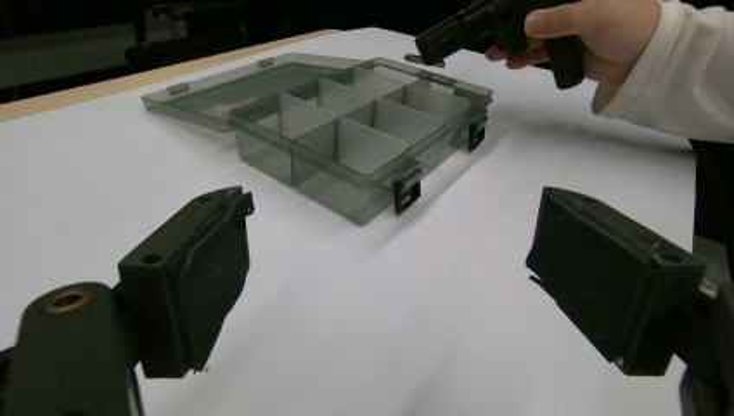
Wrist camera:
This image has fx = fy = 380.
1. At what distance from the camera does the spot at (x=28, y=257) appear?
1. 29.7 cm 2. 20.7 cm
2. 20.7 cm
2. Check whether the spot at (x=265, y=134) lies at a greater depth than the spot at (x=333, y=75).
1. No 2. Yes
1. No
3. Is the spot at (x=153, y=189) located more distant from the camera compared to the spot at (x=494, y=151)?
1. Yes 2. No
2. No
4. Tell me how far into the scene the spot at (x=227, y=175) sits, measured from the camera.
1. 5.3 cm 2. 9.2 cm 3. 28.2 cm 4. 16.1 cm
3. 28.2 cm
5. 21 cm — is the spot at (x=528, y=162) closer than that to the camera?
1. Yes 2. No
2. No
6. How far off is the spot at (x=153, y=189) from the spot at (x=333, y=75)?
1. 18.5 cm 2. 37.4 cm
1. 18.5 cm
